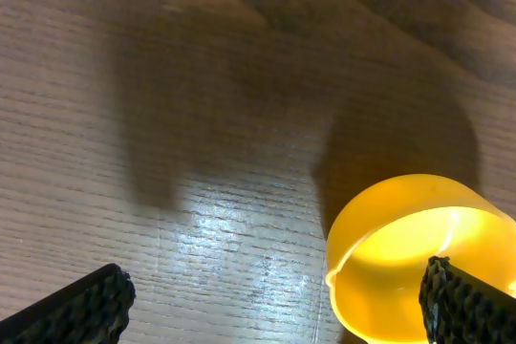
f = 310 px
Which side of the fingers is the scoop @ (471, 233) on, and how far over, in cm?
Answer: right: 7.5
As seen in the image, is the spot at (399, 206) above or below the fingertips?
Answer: above
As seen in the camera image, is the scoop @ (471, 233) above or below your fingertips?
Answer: above
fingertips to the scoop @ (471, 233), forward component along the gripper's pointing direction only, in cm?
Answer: 2.6
